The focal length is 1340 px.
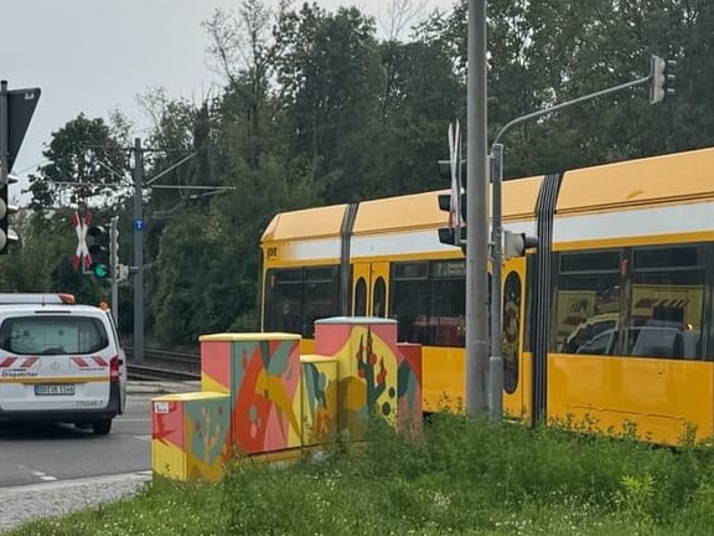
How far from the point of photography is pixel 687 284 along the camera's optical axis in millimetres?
13477

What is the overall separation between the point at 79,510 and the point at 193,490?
92cm

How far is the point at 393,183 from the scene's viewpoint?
173ft

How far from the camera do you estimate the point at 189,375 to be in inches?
1341

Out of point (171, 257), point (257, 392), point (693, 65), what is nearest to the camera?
point (257, 392)

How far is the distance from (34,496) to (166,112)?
163 feet

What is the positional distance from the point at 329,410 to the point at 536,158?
111 feet

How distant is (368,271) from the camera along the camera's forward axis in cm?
1979

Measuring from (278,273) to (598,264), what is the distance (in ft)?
27.9

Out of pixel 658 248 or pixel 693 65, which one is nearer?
pixel 658 248

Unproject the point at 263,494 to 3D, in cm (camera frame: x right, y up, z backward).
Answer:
(-66, -160, -939)

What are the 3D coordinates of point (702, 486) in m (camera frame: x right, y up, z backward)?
(2.33, -1.48, -9.01)

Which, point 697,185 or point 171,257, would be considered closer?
point 697,185

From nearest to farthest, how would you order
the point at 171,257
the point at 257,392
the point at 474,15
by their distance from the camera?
1. the point at 257,392
2. the point at 474,15
3. the point at 171,257

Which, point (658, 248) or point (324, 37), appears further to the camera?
point (324, 37)

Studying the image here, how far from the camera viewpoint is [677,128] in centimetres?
4270

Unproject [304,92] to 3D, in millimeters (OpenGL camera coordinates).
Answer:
(-2229, 7400, -56851)

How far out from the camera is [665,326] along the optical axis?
13.7 meters

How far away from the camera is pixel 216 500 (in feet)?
32.4

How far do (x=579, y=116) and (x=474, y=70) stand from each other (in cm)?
3196

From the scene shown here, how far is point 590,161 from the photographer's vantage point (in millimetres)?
44947

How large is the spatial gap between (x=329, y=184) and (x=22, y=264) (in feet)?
41.2

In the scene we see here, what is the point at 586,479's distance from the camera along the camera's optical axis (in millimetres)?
10110
